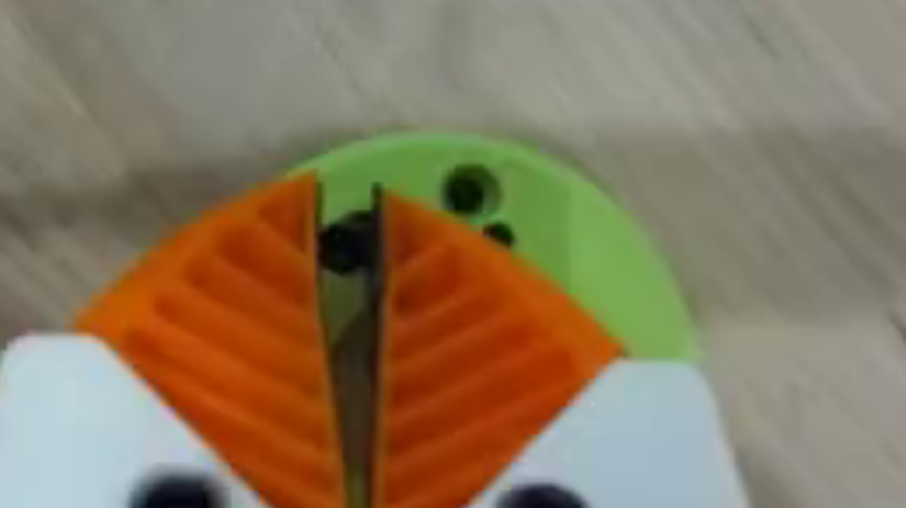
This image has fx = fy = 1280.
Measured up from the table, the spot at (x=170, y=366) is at 9.8 cm.
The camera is 23.2 cm above the table.
